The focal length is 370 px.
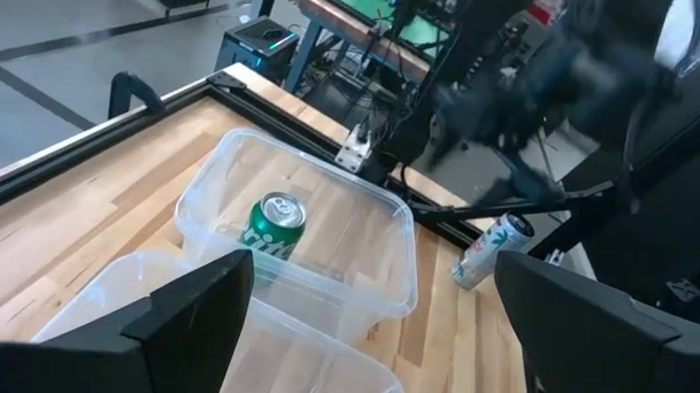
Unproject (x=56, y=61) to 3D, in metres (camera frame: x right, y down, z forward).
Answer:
(-1.497, -0.690, 1.878)

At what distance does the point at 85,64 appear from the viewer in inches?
76.82

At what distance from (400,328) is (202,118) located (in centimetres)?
49.7

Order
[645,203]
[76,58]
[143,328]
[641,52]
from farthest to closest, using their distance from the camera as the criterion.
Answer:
[76,58] → [645,203] → [641,52] → [143,328]

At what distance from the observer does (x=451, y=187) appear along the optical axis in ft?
9.636

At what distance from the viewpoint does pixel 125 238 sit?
44.8 centimetres

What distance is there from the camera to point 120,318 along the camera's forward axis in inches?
2.48

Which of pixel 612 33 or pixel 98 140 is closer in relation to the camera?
pixel 612 33

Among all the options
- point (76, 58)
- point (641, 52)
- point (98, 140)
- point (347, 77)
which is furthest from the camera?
point (347, 77)

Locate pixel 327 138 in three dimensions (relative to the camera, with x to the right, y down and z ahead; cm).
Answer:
(-4.8, -12.2, 78.7)

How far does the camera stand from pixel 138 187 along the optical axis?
50.8 centimetres

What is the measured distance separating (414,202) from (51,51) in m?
2.178

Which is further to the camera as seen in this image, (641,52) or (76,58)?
(76,58)

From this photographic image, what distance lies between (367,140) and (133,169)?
46.3 cm

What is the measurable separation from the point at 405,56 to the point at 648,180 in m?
1.228

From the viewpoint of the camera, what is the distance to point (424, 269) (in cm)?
66.4

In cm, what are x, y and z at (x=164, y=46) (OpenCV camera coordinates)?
(-121.8, -98.7, 243.7)

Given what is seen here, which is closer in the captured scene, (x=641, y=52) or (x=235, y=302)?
(x=235, y=302)

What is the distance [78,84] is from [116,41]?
558 mm

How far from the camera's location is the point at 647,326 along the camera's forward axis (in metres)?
0.063

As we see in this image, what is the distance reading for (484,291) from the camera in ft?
2.281

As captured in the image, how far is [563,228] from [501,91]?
0.418 meters

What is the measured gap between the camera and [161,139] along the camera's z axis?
59.2 cm
